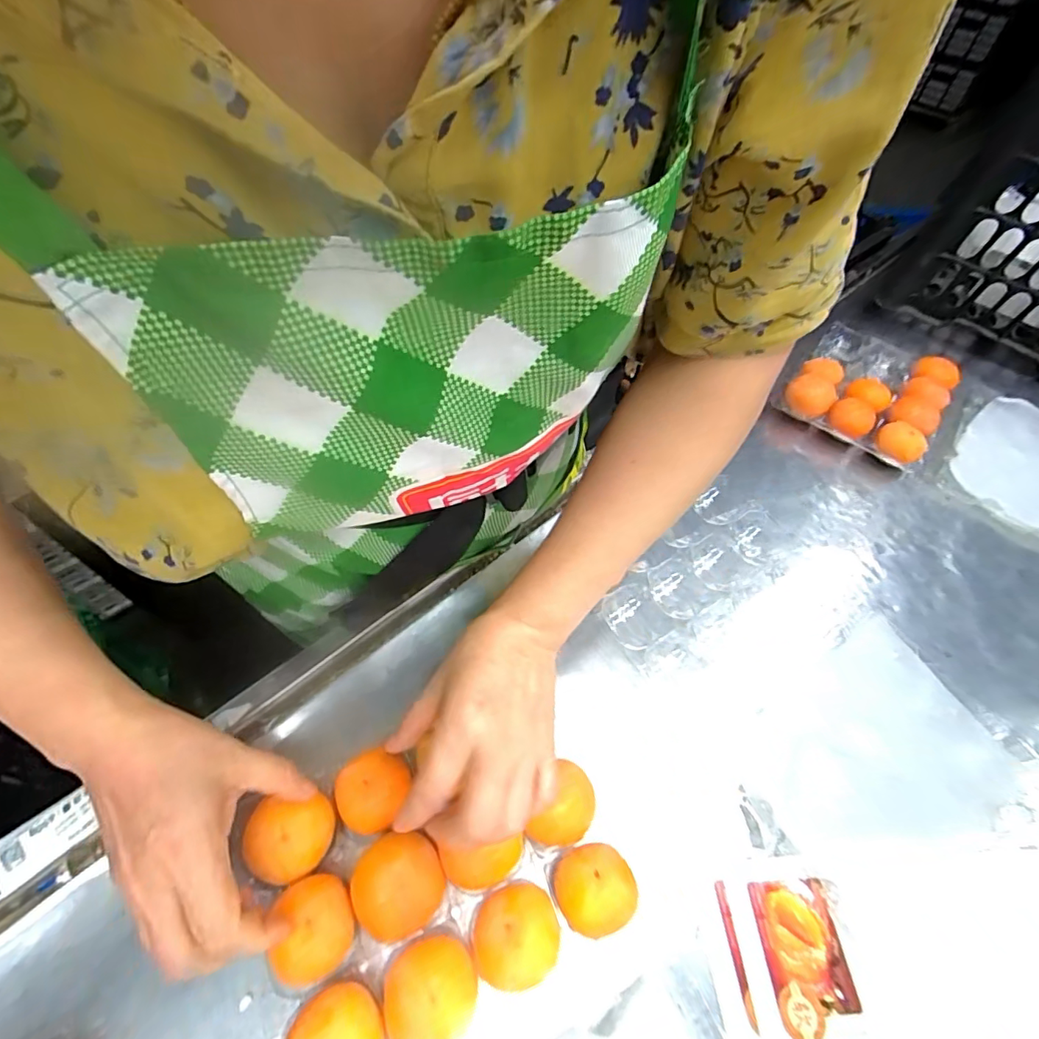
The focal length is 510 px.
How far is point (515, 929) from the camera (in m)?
0.281
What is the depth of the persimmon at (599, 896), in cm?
31.5
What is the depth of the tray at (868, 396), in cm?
63.0
